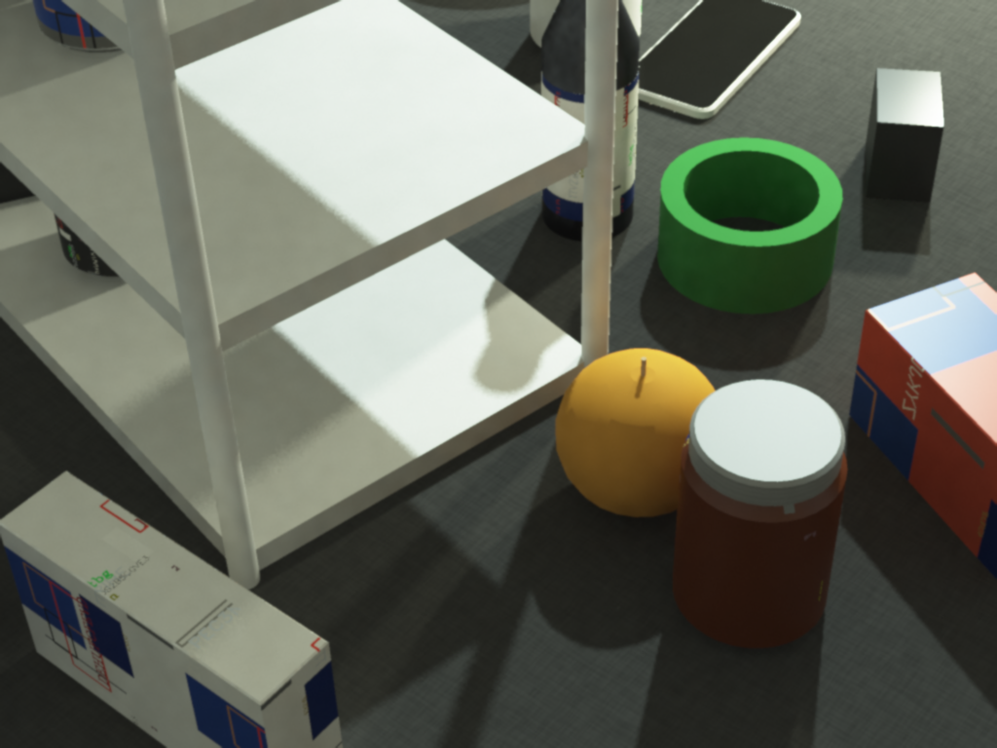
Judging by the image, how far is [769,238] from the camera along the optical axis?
965 millimetres

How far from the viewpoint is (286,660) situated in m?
0.706

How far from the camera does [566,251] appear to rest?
3.400 ft

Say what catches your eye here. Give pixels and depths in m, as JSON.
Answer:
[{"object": "phone", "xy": [712, 54], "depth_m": 1.173}, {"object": "block", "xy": [904, 134], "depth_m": 1.034}]

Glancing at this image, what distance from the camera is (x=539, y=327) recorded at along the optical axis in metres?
0.964

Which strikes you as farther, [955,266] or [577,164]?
[955,266]

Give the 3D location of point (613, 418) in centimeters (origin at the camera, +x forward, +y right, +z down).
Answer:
(83.3, 5.4, 2.1)

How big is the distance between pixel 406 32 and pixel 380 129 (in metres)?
0.087

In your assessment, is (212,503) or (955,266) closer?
(212,503)

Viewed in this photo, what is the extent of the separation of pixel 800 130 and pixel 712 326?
7.86 inches

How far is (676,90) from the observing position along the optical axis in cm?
114.3

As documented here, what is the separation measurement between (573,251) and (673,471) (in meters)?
0.236

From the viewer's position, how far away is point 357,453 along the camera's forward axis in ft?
2.940

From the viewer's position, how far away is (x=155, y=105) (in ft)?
2.180

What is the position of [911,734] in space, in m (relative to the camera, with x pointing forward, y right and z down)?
(0.782, 0.182, 0.158)

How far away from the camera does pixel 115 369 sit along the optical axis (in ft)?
3.104

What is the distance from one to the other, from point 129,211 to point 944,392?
38.8 centimetres

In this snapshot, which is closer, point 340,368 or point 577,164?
point 577,164
